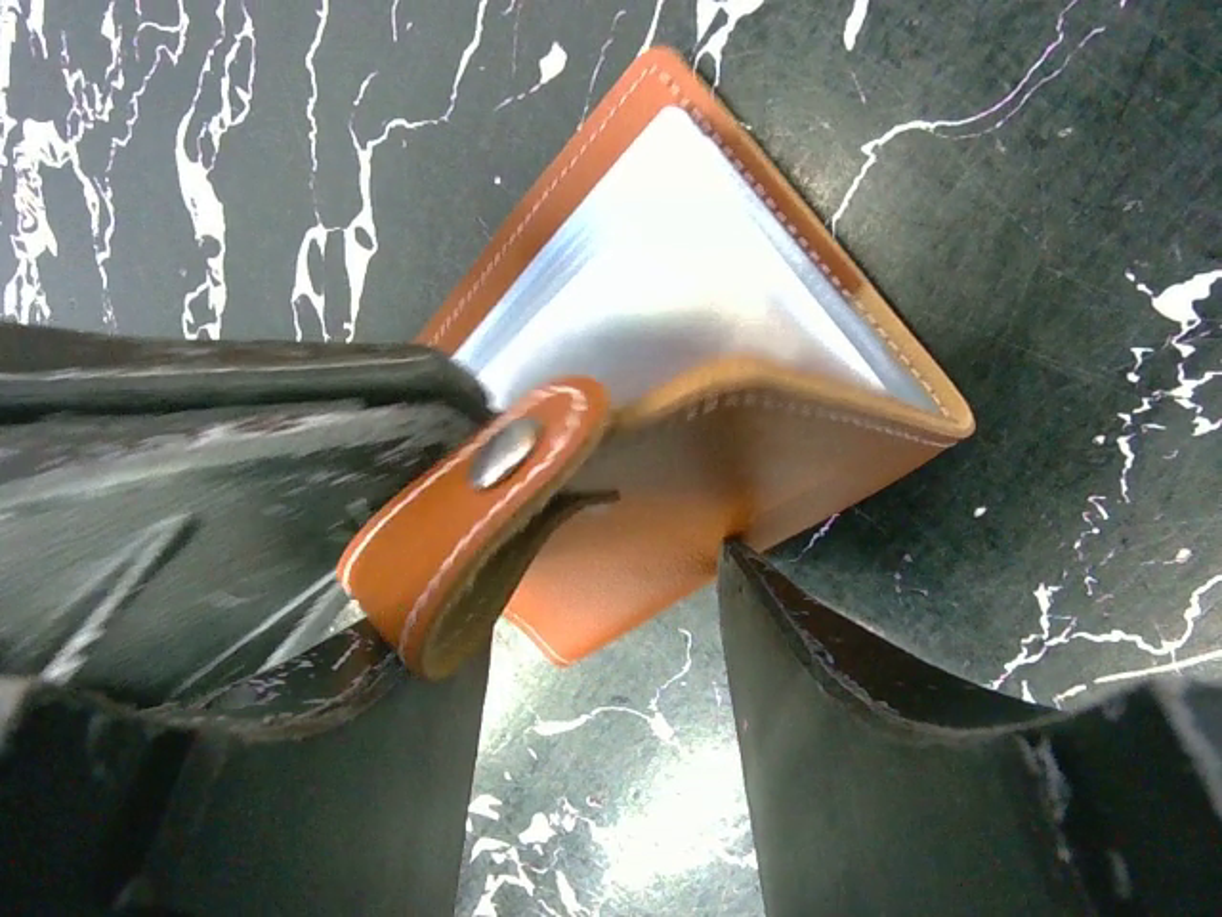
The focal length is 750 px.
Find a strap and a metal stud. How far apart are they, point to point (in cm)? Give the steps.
Strap: pixel (434, 568), depth ≈ 8.4 cm
Metal stud: pixel (516, 440), depth ≈ 8.6 cm
Difference across the image ≈ 1.7 cm
Depth difference = 8.6 − 8.4 = 0.2 cm
Straight-line distance = √(difference across the image² + depth difference²) = √(1.7² + 0.2²) = 1.7 cm
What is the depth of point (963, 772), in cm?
4.8
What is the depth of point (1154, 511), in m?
0.118
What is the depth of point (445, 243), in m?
0.172
